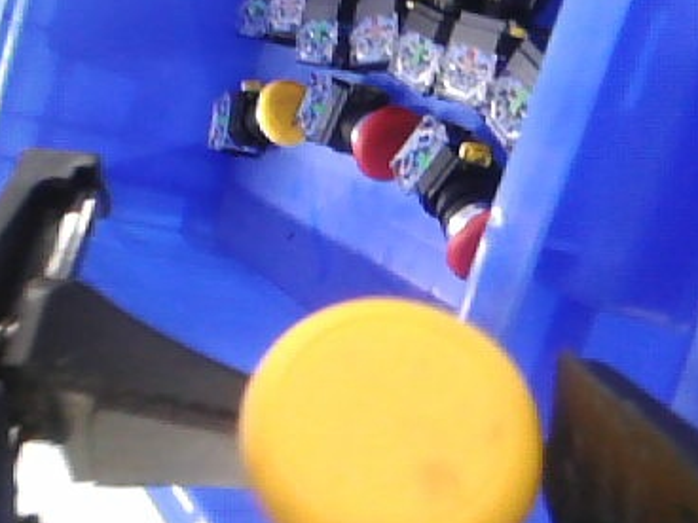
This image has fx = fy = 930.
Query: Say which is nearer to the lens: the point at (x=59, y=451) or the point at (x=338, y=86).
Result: the point at (x=59, y=451)
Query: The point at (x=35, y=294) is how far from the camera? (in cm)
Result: 16.9 cm
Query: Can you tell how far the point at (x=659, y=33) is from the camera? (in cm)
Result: 17.4 cm
